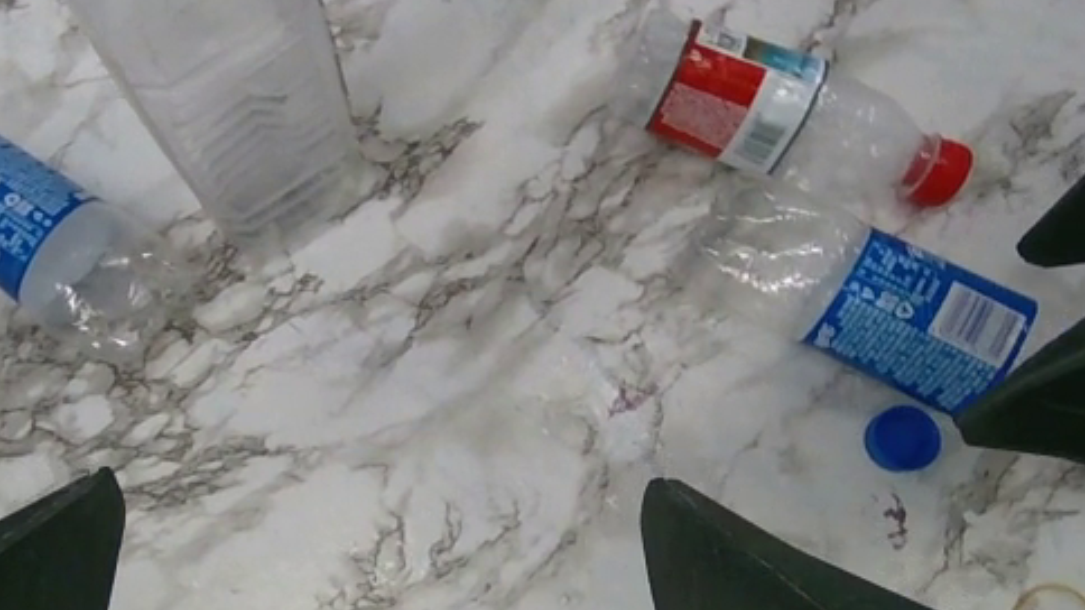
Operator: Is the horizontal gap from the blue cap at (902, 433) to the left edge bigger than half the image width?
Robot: yes
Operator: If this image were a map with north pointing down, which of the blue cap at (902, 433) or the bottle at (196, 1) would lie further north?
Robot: the blue cap
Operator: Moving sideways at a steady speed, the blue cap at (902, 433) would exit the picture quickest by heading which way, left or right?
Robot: right
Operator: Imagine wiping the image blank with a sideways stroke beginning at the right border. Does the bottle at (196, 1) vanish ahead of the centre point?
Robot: no
